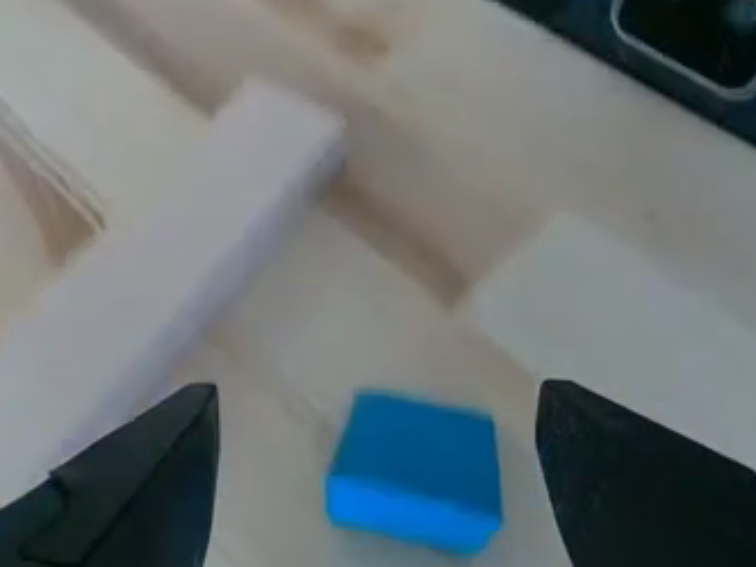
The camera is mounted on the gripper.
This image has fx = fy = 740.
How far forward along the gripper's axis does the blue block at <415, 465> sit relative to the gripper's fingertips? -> The blue block at <415, 465> is 1.8 centimeters ahead.
